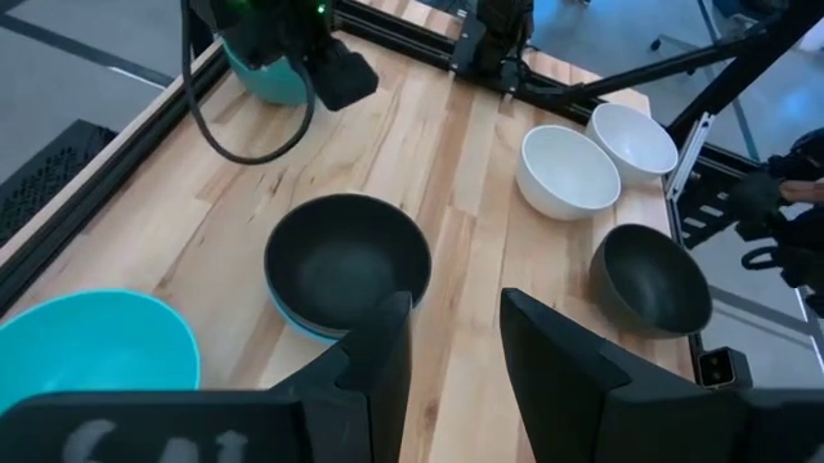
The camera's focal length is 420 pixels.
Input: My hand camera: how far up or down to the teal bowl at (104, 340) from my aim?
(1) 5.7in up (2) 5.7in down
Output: 2
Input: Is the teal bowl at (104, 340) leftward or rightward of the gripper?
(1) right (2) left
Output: 2
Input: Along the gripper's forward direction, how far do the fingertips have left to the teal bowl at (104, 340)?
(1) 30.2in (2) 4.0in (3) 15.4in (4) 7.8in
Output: 4
